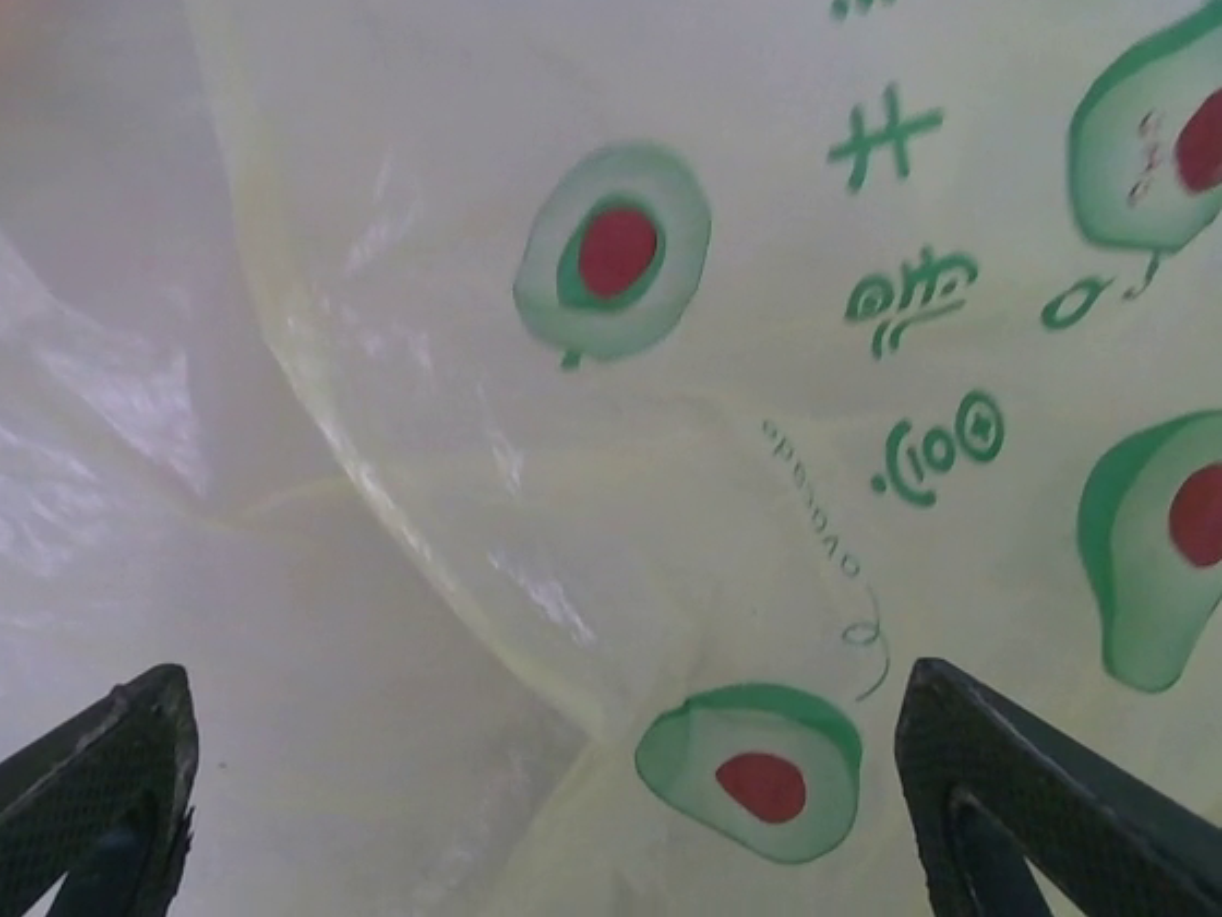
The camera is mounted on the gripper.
Q: Grasp planning: width of the green fruit at 758,760, in cm? Format: JSON
A: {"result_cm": 4.3}
Q: Straight-line distance, the plastic bag at 84,487 to the green fruit at 758,760, in cm? Format: JSON
A: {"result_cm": 15.8}
Q: Depth of the green fruit at 758,760 from the viewer, in cm? Format: JSON
A: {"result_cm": 17.7}
